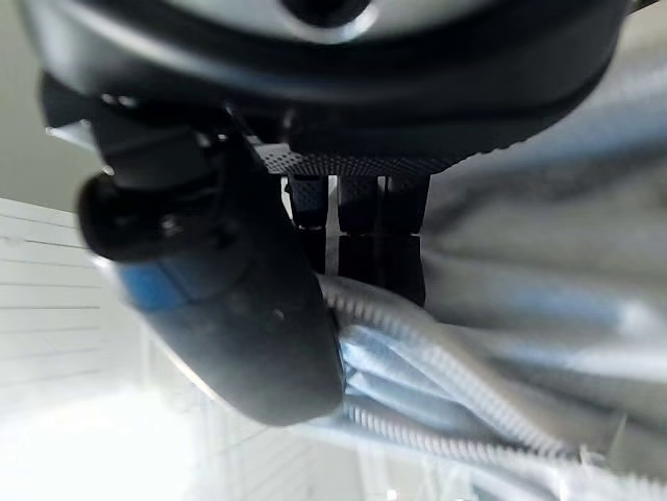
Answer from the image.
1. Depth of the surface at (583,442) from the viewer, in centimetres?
Roughly 7.9 cm.
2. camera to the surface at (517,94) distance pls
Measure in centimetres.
Roughly 5.0 cm.
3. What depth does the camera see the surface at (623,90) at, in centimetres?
The depth is 8.5 cm.
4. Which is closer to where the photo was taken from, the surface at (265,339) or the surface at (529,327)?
The surface at (265,339) is the nearer one.
